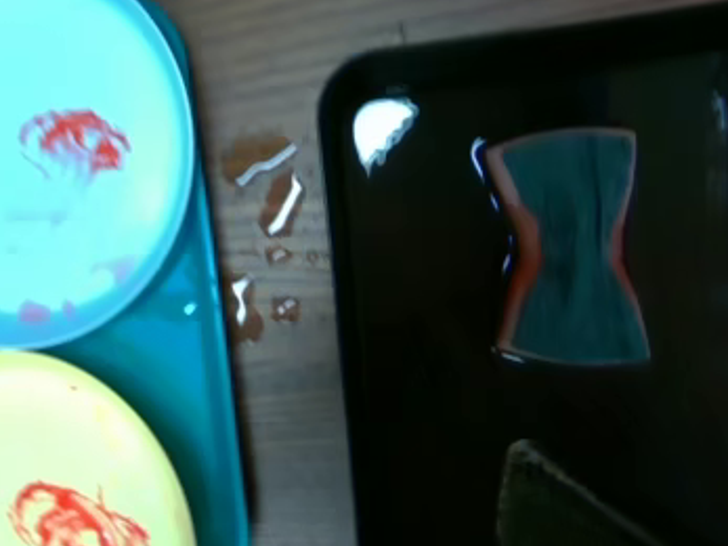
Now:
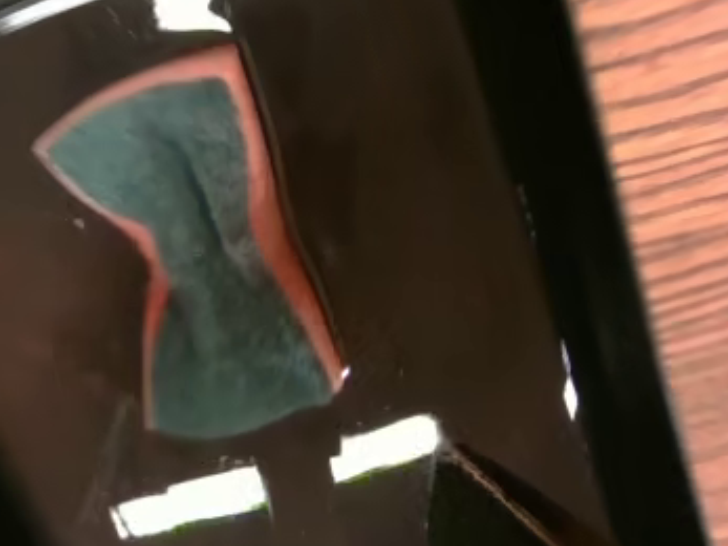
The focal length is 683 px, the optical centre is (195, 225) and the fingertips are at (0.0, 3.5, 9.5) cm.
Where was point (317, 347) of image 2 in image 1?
[639, 324]
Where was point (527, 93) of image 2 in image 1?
out of view
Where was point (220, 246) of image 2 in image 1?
[599, 241]
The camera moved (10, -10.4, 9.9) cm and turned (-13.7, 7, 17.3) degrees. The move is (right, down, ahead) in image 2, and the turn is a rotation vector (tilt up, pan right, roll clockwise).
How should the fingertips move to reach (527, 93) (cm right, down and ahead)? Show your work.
Same point in image 1: out of view, so can't triangulate
Depth ≈ 16.4 cm
Right of the camera = (x − centre x) × depth ÷ focal length = (527 − 195) × 16.4 ÷ 683 = 8.0 cm
Down from the camera = (y − centre y) × depth ÷ focal length = (93 − 225) × 16.4 ÷ 683 = -3.2 cm
From the fingertips = (right, down, depth) − fingertips = (8.0, -3.2, 16.4) − (0.0, 3.5, 9.5) = (8.0, -6.7, 6.9) cm
Between the fingers? no
